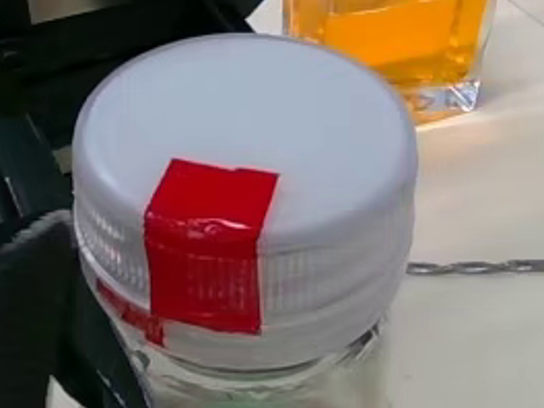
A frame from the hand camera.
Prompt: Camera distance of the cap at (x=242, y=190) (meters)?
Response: 0.070m

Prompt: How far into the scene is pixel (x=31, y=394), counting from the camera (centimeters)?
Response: 8.4cm

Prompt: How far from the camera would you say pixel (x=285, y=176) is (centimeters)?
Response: 7.2cm

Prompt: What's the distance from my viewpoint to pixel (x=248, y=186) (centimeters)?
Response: 7.1cm

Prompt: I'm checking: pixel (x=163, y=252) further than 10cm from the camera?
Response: Nope

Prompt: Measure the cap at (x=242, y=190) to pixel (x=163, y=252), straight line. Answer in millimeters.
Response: 9mm

